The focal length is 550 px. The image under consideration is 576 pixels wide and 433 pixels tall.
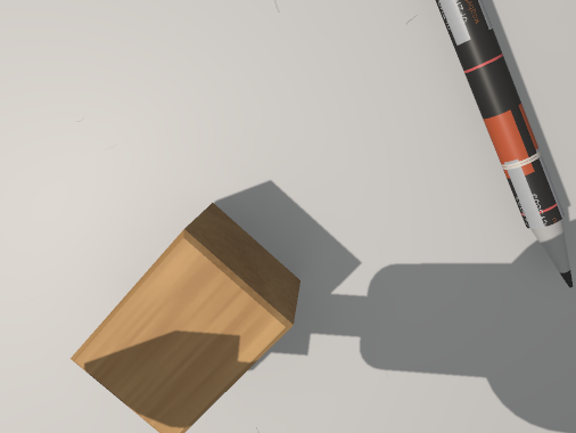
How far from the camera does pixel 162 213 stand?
17.4 centimetres

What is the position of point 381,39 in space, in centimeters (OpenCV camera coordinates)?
(2.7, -5.0, 15.8)

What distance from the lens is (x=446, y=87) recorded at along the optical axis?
159 millimetres

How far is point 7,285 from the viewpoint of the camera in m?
0.18

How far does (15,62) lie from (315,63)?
3.63 inches

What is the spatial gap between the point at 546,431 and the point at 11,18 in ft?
0.70

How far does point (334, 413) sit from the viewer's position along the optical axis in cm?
18.5

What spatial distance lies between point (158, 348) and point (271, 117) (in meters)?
0.07

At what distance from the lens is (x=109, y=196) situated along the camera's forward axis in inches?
6.86

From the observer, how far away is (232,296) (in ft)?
0.45

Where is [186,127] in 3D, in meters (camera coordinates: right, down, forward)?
(-0.031, -0.027, 0.167)

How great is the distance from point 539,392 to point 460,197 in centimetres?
7.0

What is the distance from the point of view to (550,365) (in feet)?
0.57

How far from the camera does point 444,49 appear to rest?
0.516 ft
